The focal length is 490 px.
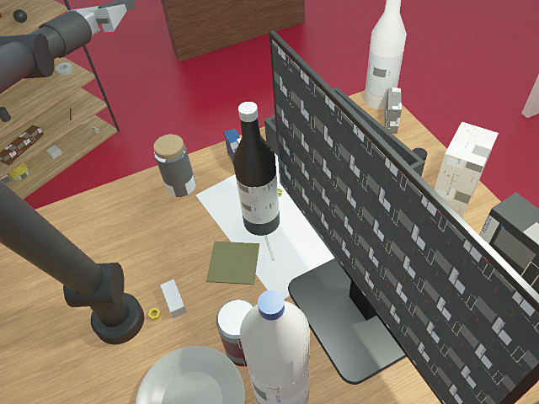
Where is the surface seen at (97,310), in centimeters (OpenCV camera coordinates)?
(-28.2, 17.9, 79.7)

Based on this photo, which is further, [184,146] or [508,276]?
[184,146]

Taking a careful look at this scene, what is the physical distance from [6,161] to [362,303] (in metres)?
1.656

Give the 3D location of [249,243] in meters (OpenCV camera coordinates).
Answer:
(-0.040, 0.083, 0.972)

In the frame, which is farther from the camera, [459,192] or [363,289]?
[459,192]

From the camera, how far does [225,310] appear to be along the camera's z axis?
755 mm

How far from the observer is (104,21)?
890 mm

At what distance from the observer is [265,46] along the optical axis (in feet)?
8.625

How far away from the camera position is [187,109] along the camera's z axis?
2.338 meters

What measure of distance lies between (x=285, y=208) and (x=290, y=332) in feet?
1.560

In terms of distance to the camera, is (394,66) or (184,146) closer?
(184,146)

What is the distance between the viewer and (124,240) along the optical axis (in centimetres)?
100.3

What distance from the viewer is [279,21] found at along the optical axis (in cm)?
267.5

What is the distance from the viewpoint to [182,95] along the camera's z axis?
7.903 feet

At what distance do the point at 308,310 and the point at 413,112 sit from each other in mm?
1602

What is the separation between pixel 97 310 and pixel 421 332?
1.657ft

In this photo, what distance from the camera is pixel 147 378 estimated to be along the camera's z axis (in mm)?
799
